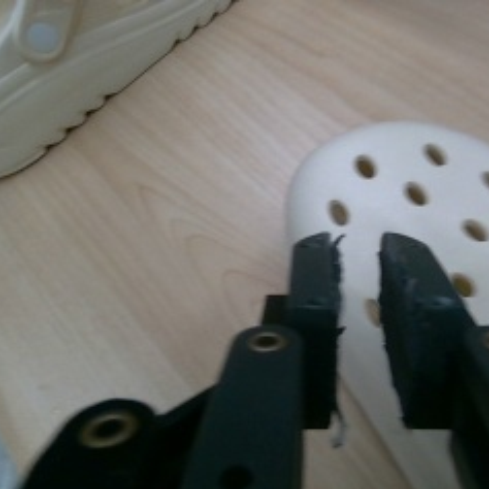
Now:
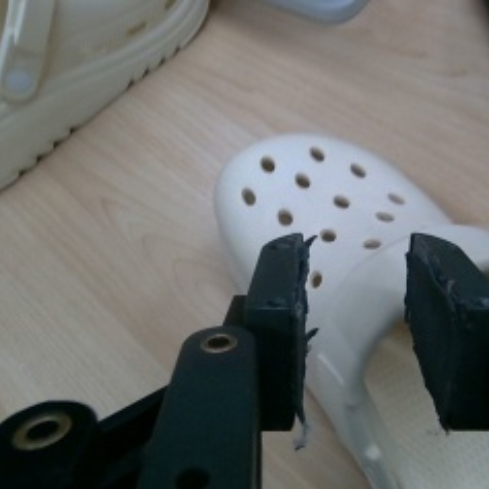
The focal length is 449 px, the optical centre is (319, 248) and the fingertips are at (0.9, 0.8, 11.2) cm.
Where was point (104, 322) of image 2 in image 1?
[138, 343]
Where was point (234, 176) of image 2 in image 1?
[317, 179]
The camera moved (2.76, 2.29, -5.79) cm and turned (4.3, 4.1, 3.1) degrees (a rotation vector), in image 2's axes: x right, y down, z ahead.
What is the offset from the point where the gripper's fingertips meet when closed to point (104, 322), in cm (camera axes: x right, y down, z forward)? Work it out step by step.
Same point in image 1: (138, 343)
Lens distortion: small
Corrected for the turn = (138, 343) rotated by (-4.3, -4.1, -3.1) degrees = (102, 394)
Disparity in y = 394 - 322 = 72 px
Pixels from centre = 394 - 248 = 146 px
Depth = (focal length * move down - pixels from centre * move ahead) / disparity = (449 * 2.29 - 146 * (-5.79)) / 72 = (1028.21 - (-845.34)) / 72 = 1873.55 / 72 = 26.0 cm
Right of the camera = (x - centre x) * depth / focal length = (104 - 319) * 26.0 / 449 = -12.4 cm
Down from the camera = (y - centre y) * depth / focal length = (322 - 248) * 26.0 / 449 = 4.3 cm
From the fingertips = (right, down, depth) - fingertips = (-12.4, 4.3, 26.0) - (0.9, 0.8, 11.2) = (-13.3, 3.5, 14.8) cm
Is that point where the fingertips would close? no
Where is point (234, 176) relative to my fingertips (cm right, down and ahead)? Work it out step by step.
Same point in image 1: (317, 179)
Lens distortion: small
Corrected for the turn = (317, 179) rotated by (-4.3, -4.1, -3.1) degrees = (282, 214)
Disparity in x = 282 - 234 = 48 px
Pixels from centre = 282 - 319 = -37 px
Depth = (focal length * move right - pixels from centre * move ahead) / disparity = (449 * 2.76 - (-37) * (-5.79)) / 48 = (1239.24 - 214.23) / 48 = 1025.01 / 48 = 21.4 cm
Right of the camera = (x - centre x) * depth / focal length = (234 - 319) * 21.4 / 449 = -4.1 cm
Down from the camera = (y - centre y) * depth / focal length = (176 - 248) * 21.4 / 449 = -3.4 cm
From the fingertips = (right, down, depth) - fingertips = (-4.1, -3.4, 21.4) - (0.9, 0.8, 11.2) = (-5.0, -4.2, 10.2) cm
Is that point where the fingertips would close? no
